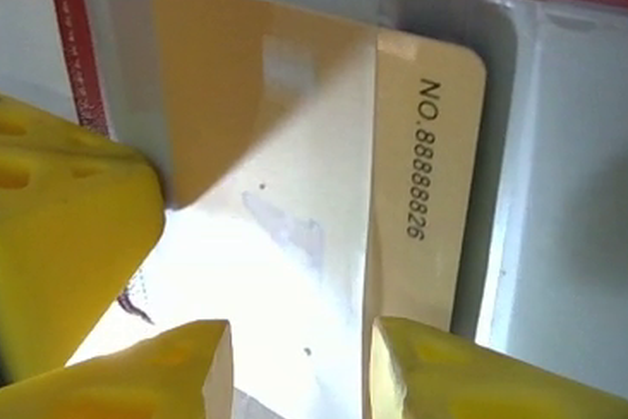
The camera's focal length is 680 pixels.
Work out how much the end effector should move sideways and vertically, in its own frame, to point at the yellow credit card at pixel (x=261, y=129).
7 mm left, then 23 mm up
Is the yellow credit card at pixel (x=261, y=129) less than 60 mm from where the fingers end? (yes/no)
yes
